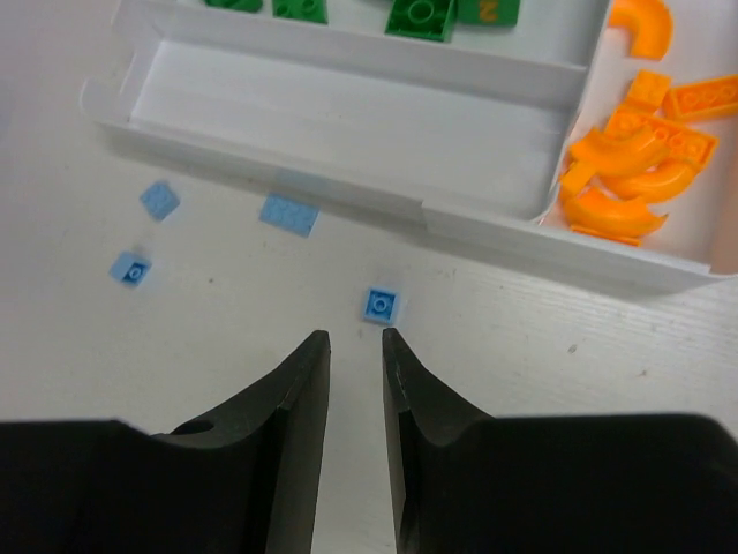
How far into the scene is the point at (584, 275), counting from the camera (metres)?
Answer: 0.219 m.
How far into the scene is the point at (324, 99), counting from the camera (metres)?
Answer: 0.260 m.
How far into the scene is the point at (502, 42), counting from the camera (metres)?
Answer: 0.244 m.
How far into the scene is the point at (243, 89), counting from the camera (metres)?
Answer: 0.273 m.
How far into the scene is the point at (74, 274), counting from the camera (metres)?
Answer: 0.279 m.
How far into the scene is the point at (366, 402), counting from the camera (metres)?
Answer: 0.232 m.
